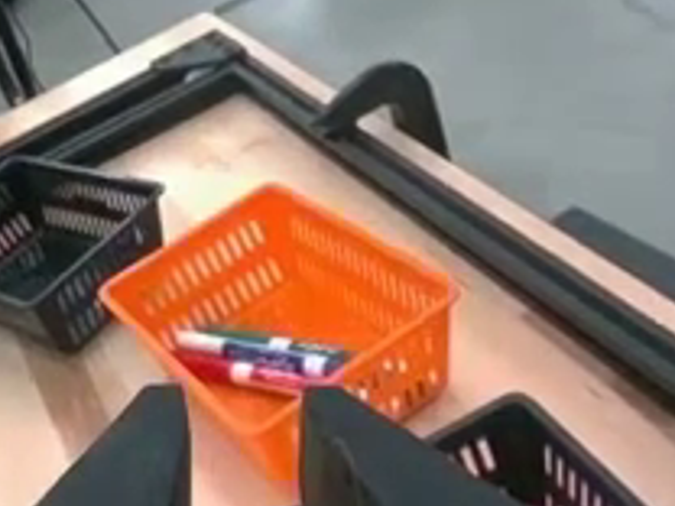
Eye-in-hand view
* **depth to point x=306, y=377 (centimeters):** 49.9
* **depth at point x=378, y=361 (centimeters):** 44.7
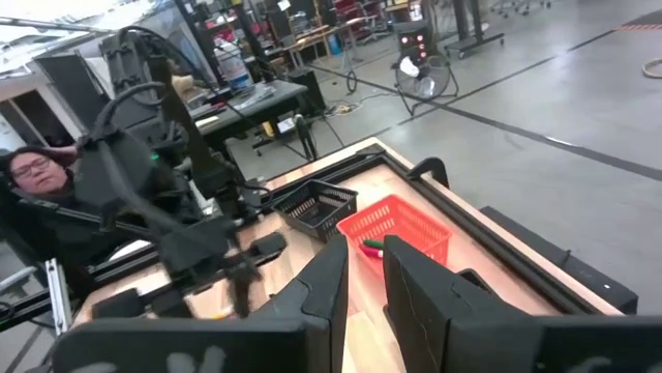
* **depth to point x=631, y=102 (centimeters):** 229.2
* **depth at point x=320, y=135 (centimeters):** 365.8
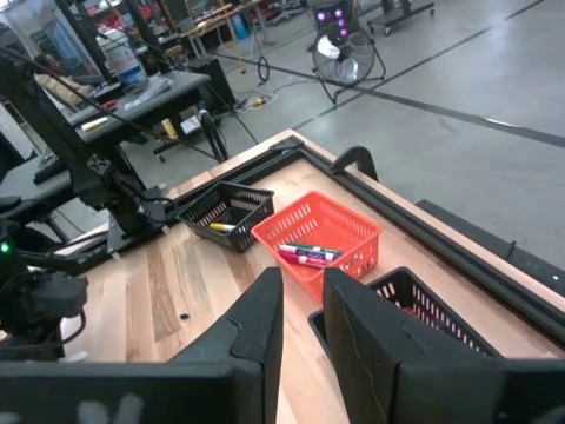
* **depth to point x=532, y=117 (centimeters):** 220.7
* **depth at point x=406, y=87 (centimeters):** 314.6
